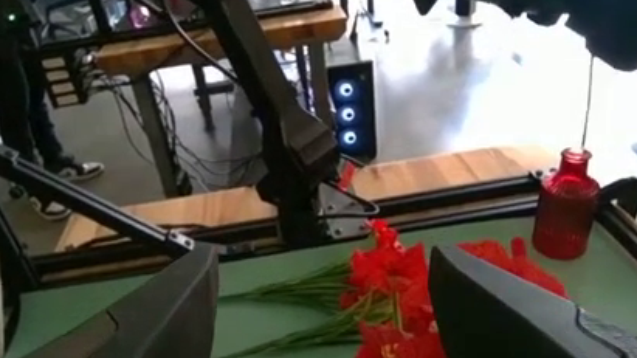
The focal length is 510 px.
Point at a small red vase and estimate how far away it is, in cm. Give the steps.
Pixel: (568, 192)
Edges: (556, 257), (578, 149)
Apparent size = sqrt((578 - 556)^2 + (257 - 149)^2) = 110 px
Real size ≈ 12.6 cm
Distance from the camera = focal length * real size / apparent size = 510 * 12.6 / 110 = 58.4 cm
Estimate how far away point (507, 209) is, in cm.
66.5
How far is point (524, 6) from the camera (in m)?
0.378
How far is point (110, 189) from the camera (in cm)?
240.5
